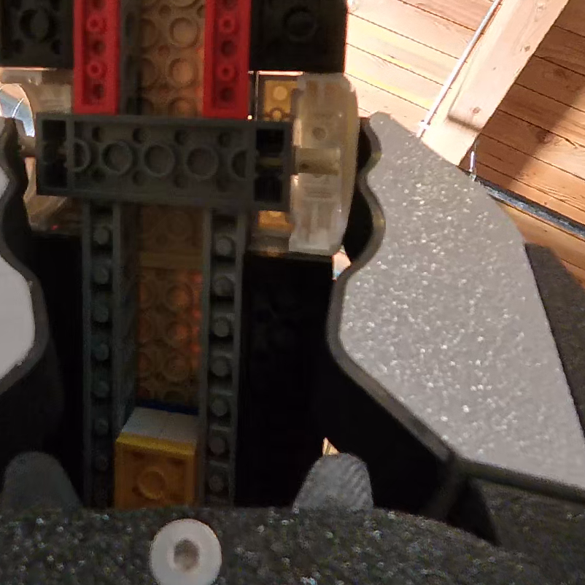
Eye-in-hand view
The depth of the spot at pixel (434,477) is 0.07 m.
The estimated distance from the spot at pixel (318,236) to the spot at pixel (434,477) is 0.05 m.
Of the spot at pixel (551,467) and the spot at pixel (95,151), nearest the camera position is the spot at pixel (551,467).
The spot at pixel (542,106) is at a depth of 2.44 m.
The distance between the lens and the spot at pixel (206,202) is 0.10 m.
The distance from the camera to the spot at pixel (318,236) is 0.11 m.
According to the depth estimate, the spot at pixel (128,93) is 0.10 m from the camera.
